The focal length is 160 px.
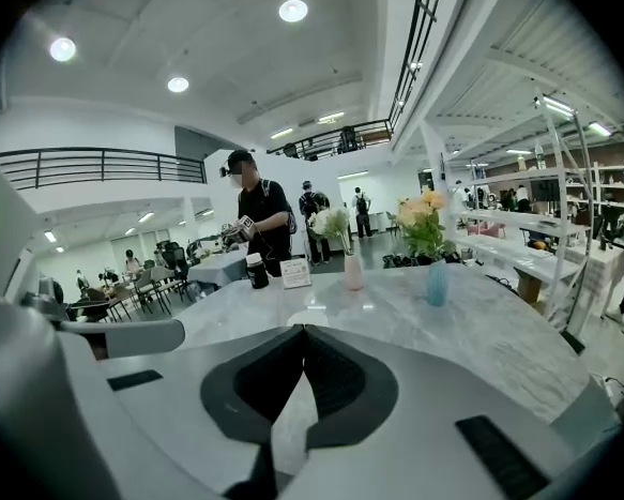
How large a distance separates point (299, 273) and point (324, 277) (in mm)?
120

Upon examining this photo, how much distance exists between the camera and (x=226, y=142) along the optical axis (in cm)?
479.9

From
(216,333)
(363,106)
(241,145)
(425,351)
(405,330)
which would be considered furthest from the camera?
(241,145)

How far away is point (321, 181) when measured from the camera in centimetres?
352.7

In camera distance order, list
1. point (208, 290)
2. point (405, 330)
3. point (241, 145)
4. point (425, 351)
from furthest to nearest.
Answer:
point (241, 145) > point (208, 290) > point (405, 330) > point (425, 351)

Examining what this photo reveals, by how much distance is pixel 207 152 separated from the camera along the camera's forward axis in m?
4.139

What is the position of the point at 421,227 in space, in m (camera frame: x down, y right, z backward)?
(-0.053, 0.264, -0.349)

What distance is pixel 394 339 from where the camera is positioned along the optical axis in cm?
29.9

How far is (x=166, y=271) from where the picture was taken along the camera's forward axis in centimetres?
227.2

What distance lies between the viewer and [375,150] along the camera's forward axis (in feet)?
13.583

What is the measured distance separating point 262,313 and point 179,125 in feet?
19.538

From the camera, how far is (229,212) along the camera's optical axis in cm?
401.9

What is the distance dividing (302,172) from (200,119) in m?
3.999

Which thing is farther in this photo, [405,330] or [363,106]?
[363,106]

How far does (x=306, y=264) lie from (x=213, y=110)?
6584mm

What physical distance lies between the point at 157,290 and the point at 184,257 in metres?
0.905

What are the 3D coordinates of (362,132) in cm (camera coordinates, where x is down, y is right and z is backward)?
(-361.6, 158.3, -421.7)

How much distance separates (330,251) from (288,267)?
2833mm

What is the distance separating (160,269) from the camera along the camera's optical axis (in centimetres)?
218.3

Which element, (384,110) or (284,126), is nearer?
(384,110)

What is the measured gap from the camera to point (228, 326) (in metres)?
0.446

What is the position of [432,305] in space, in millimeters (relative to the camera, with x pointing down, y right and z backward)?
(148, 323, -365)

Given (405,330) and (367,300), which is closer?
(405,330)
